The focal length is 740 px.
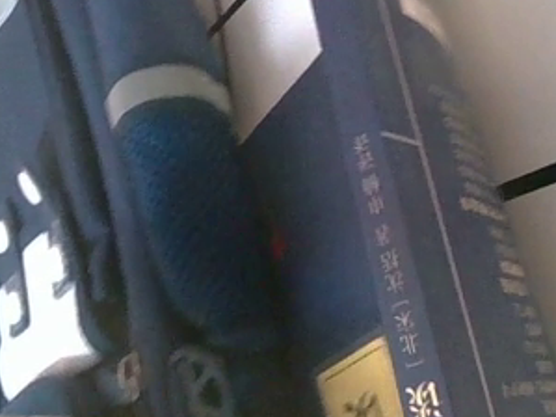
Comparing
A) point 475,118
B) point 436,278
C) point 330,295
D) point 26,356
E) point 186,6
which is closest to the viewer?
point 436,278

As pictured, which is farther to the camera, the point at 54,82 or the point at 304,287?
the point at 54,82

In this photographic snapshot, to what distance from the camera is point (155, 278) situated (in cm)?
22.4

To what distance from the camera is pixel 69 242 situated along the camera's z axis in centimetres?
26.9

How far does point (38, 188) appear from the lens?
28.9cm

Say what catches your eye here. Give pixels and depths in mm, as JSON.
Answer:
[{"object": "student bag", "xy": [54, 222], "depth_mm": 280}, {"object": "booklet", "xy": [398, 241], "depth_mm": 126}]

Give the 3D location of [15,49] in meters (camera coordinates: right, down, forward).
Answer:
(-0.108, -0.065, 0.304)

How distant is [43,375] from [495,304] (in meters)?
0.21

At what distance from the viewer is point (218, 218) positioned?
0.706ft

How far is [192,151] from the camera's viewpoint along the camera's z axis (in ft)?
0.71

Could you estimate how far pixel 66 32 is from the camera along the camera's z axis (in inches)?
10.63

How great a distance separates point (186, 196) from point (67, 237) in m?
0.08

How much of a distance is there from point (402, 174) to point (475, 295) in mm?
25

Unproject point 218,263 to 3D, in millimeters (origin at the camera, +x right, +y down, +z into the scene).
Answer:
(-17, 16, 211)

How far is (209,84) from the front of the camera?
23.2 cm

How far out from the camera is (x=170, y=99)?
0.724ft

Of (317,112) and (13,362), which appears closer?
(317,112)

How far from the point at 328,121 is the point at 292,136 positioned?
0.061 ft
